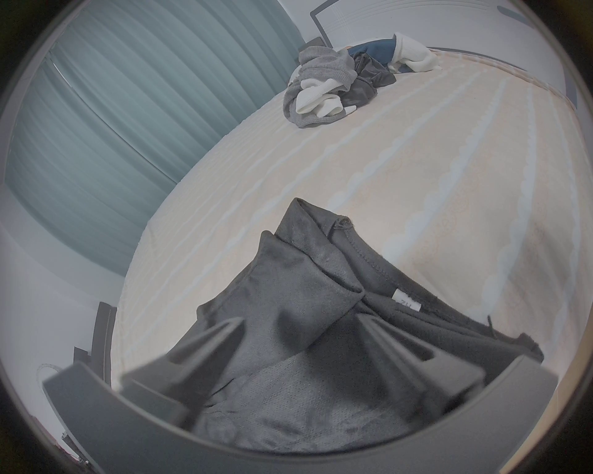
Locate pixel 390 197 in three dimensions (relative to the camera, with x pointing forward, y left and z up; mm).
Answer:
(133, -88, 36)

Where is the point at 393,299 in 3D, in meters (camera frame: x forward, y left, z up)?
(0.091, -0.064, -0.041)

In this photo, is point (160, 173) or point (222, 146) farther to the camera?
point (160, 173)

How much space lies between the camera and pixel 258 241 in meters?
0.19

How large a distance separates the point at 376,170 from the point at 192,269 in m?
0.31

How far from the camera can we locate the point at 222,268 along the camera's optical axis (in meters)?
0.20

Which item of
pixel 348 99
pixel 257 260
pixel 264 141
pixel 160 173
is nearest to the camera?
pixel 257 260

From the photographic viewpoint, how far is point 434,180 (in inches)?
4.58

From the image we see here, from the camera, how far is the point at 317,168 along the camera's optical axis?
0.677 ft

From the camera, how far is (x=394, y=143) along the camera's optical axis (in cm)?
16.1

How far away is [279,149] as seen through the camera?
30.1 centimetres

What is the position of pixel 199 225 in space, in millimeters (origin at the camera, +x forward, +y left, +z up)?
(321, 213, 26)

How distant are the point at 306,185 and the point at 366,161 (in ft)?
0.26

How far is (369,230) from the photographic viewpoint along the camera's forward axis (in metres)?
0.13

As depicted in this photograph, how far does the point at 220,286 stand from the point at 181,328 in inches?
4.17

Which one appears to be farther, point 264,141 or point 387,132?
point 264,141

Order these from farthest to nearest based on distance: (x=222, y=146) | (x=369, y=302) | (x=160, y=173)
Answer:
1. (x=160, y=173)
2. (x=222, y=146)
3. (x=369, y=302)

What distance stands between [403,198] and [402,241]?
44 mm

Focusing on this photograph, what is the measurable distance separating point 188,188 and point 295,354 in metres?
0.77

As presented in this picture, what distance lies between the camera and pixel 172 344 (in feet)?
0.60

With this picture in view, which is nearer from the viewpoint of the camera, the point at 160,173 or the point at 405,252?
the point at 405,252

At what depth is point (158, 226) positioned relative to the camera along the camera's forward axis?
0.63m

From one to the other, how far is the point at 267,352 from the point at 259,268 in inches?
3.11
